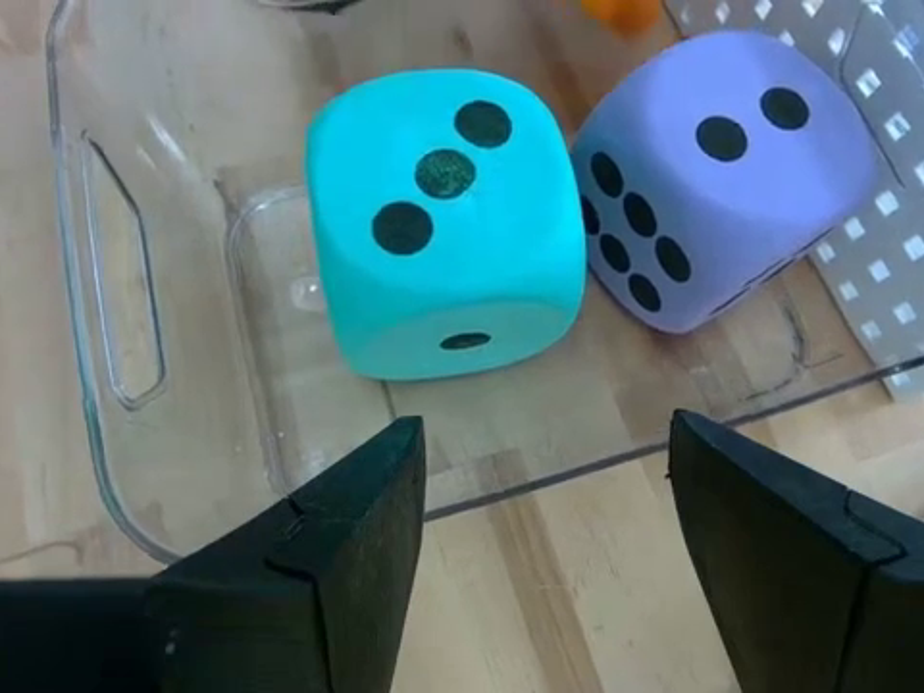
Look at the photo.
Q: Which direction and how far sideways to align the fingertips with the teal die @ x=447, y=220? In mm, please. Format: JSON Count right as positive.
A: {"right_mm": -27}
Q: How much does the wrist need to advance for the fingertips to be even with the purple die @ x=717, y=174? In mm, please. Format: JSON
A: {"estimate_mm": 106}
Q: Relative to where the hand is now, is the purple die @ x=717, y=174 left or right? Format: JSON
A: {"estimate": "right"}
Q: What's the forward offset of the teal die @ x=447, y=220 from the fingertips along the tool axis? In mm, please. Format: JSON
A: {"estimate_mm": 86}
